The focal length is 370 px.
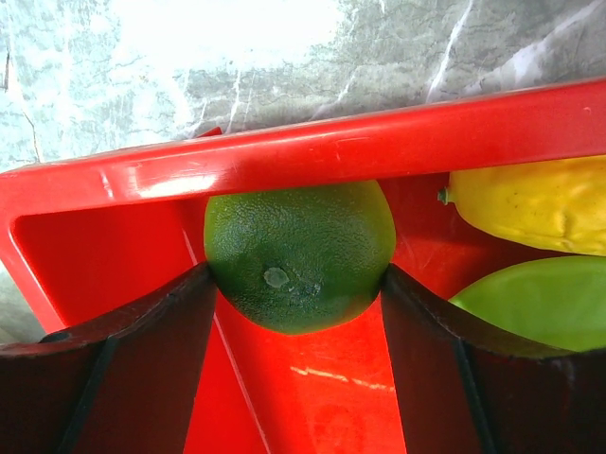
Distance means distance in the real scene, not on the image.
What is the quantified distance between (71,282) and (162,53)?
0.101 meters

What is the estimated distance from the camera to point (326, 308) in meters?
0.125

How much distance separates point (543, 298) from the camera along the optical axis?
0.125m

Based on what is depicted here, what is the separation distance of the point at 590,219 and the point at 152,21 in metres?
0.175

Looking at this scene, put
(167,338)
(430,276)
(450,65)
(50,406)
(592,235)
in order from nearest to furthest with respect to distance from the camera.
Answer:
(50,406) → (167,338) → (592,235) → (450,65) → (430,276)

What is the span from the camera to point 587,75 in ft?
0.422

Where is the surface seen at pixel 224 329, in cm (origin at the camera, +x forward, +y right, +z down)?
(11.1, -2.6, 3.1)

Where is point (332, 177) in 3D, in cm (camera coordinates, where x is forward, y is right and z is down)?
(8.4, 0.5, -1.1)

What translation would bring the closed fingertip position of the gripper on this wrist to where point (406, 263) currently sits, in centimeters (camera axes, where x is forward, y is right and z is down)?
(2.5, 5.0, -0.1)

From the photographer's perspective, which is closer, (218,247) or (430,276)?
(218,247)

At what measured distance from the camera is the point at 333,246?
4.63 inches

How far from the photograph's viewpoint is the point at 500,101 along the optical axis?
71 mm

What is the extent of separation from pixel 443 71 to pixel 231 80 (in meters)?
0.086

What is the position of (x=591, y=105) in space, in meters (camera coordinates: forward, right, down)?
(0.066, 0.050, -0.021)

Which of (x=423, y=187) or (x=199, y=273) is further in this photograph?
(x=423, y=187)

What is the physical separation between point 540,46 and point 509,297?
89 millimetres

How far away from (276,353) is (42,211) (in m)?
0.150

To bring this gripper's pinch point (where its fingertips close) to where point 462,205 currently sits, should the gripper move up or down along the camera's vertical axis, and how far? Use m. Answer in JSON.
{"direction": "up", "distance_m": 0.025}

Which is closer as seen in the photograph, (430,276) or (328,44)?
(328,44)

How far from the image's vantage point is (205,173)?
3.58 inches

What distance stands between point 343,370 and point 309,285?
0.117 metres

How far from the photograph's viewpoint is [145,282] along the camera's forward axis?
16.6cm

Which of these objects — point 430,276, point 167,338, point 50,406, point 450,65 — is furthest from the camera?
point 430,276

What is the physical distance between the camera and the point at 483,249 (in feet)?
0.529

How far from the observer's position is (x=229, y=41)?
5.95 inches

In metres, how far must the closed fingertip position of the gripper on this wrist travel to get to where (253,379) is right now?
0.122

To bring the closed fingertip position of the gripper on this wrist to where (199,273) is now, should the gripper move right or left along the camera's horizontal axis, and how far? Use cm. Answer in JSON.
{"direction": "left", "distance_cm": 3.0}
